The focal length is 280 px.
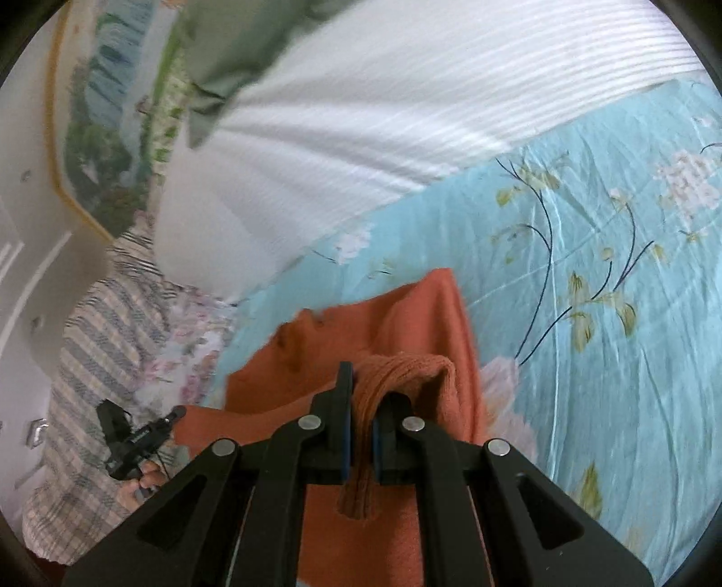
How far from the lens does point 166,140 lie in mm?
420

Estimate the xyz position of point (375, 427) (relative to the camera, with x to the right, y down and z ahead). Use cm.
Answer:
(0.6, 4.1, 8.2)

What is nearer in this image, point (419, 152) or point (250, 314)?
point (419, 152)

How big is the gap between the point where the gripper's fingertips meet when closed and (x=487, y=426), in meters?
0.09

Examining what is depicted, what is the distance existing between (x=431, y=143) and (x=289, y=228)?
0.850ft

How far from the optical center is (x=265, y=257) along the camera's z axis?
50.8 centimetres

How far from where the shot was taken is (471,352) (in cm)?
17.4

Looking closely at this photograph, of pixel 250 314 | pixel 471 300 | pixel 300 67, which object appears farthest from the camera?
pixel 250 314

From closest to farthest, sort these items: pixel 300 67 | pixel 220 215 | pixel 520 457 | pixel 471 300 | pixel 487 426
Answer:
pixel 520 457 < pixel 487 426 < pixel 471 300 < pixel 300 67 < pixel 220 215

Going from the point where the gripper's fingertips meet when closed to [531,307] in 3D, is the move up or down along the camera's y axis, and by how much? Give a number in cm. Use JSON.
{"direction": "up", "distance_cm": 3.1}

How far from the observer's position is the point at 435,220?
28.3 centimetres

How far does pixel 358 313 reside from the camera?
290 millimetres

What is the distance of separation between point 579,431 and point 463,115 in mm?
305

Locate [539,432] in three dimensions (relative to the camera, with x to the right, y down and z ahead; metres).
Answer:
(0.101, 0.074, 0.117)

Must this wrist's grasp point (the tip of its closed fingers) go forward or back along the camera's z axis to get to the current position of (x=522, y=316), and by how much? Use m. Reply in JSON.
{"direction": "forward", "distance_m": 0.030}

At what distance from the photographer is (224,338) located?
0.65m

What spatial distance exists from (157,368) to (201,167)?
555mm

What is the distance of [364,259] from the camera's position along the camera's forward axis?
34.8 centimetres

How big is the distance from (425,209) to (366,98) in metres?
0.15

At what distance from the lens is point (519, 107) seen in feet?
0.68

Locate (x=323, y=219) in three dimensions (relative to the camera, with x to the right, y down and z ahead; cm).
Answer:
(-5.1, -11.9, 40.4)

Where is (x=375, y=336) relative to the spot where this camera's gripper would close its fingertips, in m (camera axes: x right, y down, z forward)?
(0.015, -0.002, 0.124)

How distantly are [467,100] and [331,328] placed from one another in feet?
0.98

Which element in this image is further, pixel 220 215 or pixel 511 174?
pixel 220 215

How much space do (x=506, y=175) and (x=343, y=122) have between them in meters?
0.19

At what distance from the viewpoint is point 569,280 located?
0.14 metres

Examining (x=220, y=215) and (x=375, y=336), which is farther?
(x=220, y=215)
